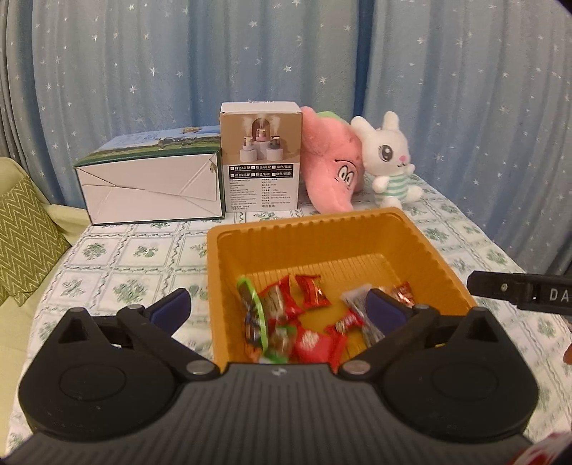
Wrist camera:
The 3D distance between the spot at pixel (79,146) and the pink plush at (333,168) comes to 95cm.
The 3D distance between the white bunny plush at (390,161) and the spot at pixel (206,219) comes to 34cm.
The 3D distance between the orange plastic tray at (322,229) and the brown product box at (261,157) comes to 17cm.
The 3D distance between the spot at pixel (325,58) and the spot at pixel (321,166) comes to 29cm.
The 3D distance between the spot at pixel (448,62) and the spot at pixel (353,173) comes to 50cm.
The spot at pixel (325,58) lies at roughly 52cm from the camera.
